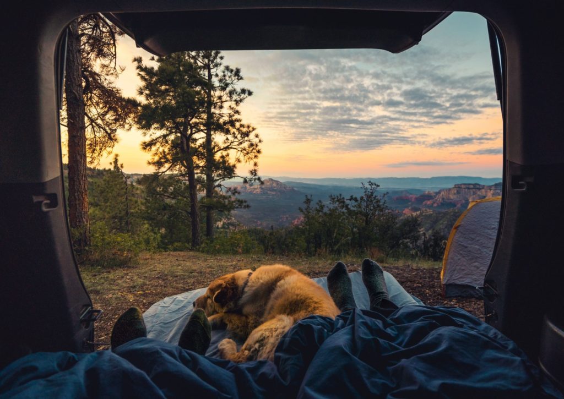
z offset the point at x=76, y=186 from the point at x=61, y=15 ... 3.76 m
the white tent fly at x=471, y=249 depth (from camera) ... 3.62 m
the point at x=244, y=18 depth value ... 1.81 m
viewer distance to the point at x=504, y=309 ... 1.78 m
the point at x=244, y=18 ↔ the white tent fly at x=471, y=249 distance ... 3.09 m
